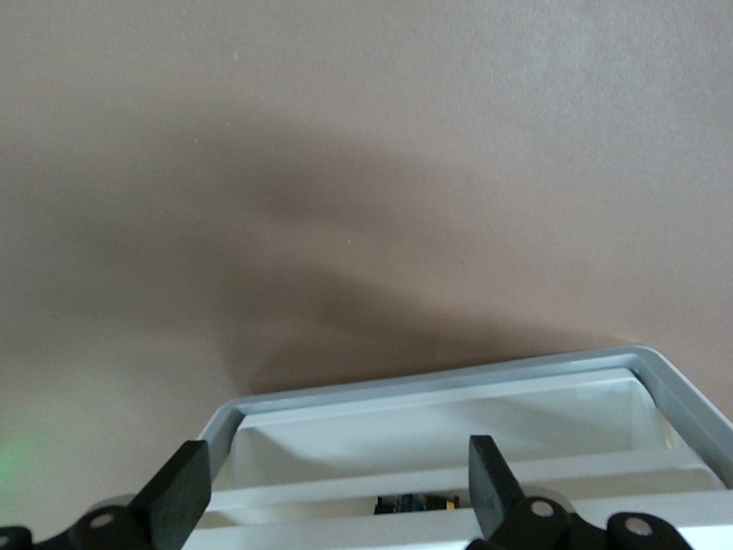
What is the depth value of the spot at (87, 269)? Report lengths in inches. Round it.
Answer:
The depth is 12 inches.
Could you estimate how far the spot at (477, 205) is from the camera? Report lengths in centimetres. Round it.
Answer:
Roughly 25 centimetres from the viewpoint.
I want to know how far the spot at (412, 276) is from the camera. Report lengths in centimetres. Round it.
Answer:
Depth: 27 centimetres.
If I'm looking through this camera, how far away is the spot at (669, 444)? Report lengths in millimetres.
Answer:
I'd say 216 millimetres.
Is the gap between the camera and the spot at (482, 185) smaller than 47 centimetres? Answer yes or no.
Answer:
yes
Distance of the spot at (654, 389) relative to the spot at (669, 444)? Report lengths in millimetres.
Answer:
Straight line: 29 millimetres.
